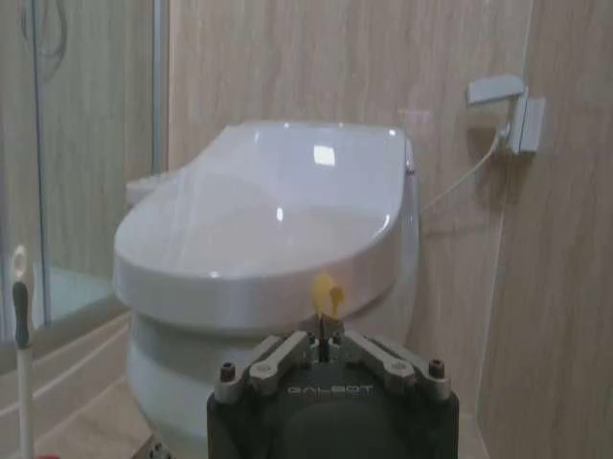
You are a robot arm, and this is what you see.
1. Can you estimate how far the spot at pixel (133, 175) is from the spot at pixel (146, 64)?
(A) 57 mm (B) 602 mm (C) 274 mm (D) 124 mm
(C)
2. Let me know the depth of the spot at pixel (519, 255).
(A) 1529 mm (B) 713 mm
(B)
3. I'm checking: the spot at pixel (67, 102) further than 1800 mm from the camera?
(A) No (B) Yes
(A)
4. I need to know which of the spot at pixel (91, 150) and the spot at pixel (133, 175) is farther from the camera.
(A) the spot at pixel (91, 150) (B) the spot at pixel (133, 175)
(B)
